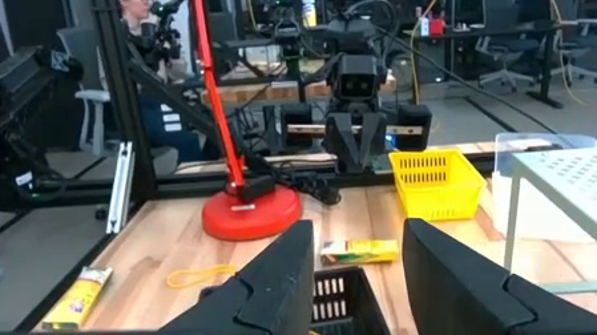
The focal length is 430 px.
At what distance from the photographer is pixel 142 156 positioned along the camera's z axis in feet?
2.446

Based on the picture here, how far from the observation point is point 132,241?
632 millimetres

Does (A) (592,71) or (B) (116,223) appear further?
(A) (592,71)

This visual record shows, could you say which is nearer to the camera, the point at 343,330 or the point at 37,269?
the point at 343,330

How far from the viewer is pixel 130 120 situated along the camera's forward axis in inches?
28.36

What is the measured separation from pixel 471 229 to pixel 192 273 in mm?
364

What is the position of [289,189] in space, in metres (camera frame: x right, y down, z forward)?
(-0.014, 0.035, 0.688)

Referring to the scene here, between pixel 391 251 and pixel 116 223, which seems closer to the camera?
pixel 391 251

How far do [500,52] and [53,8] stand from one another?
3984mm

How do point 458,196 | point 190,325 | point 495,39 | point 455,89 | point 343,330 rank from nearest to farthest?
point 190,325 < point 343,330 < point 458,196 < point 495,39 < point 455,89

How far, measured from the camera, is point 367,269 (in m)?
0.507

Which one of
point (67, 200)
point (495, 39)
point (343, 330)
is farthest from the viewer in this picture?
point (495, 39)

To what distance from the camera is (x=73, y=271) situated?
568 mm

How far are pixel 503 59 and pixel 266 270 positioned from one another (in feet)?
15.752

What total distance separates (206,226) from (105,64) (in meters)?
0.302

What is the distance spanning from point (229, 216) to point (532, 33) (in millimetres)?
4326

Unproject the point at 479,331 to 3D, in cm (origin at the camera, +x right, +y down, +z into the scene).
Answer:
(2.8, 2.6, 6.6)

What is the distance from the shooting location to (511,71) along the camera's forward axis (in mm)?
4393

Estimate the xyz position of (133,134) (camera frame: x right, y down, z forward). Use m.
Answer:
(-0.269, -0.053, 0.730)

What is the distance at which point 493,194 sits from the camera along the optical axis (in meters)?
0.646

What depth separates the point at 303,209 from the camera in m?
0.674

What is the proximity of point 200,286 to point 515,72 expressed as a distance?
4.670 metres

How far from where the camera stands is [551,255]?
1.599 feet
